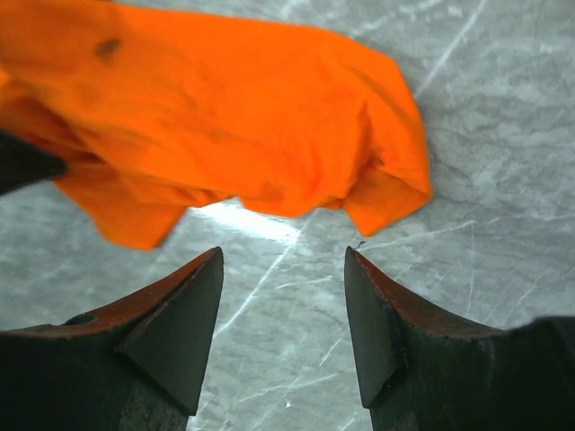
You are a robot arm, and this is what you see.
(1) Between the surface at (280, 372) and the surface at (535, 166), what's closest to the camera?
Options: the surface at (535, 166) | the surface at (280, 372)
Solution: the surface at (535, 166)
(2) Between the surface at (121, 167) and the surface at (91, 190), what's closest to the camera?
Options: the surface at (91, 190) | the surface at (121, 167)
Solution: the surface at (121, 167)
(3) Between the surface at (19, 204) and the surface at (161, 36), what's closest to the camera?
Options: the surface at (19, 204) | the surface at (161, 36)
Solution: the surface at (161, 36)
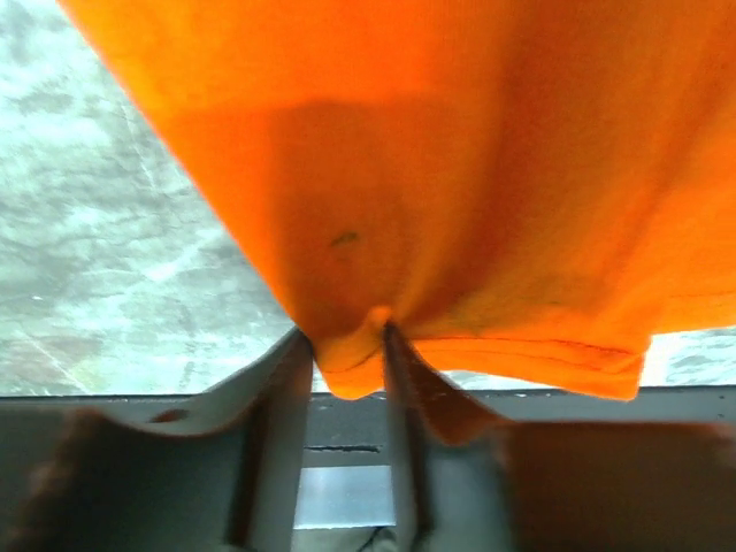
(4) Between the surface at (407, 338) and the surface at (64, 242), what's closest to the camera?
Options: the surface at (407, 338) | the surface at (64, 242)
Solution: the surface at (64, 242)
(5) Between the surface at (428, 535) and the surface at (127, 230), what's closest to the camera?
Options: the surface at (428, 535) | the surface at (127, 230)
Solution: the surface at (428, 535)
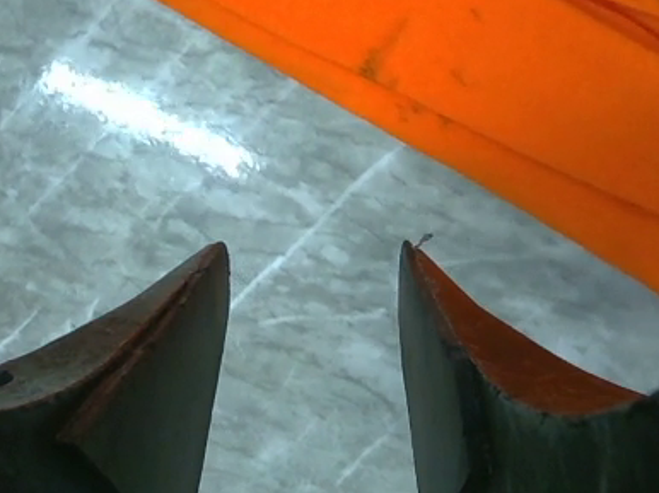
(6) Between the surface at (34, 57) and the surface at (270, 446), what's closest to the camera?
Options: the surface at (270, 446) | the surface at (34, 57)
Solution: the surface at (34, 57)
(7) Between the surface at (256, 466) and the surface at (258, 40), what's closest to the camera?
Options: the surface at (256, 466) | the surface at (258, 40)
Solution: the surface at (258, 40)
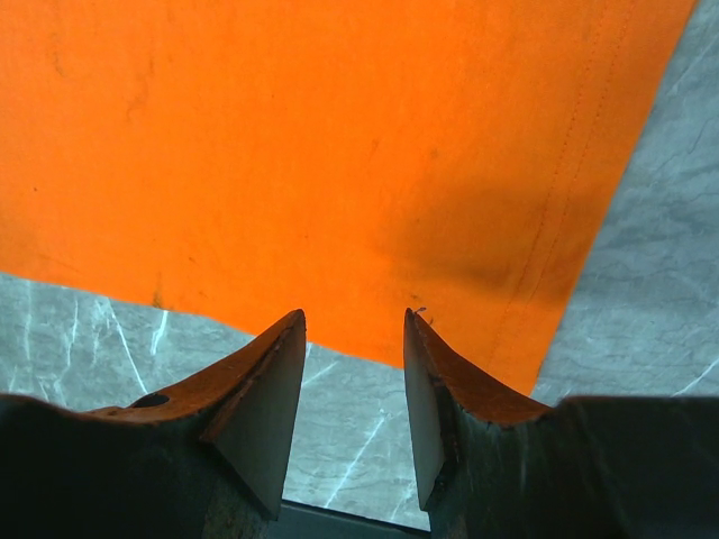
(8) Between the surface at (283, 302) and the surface at (367, 36), what's closest to the camera?
Options: the surface at (283, 302) | the surface at (367, 36)
Solution: the surface at (367, 36)
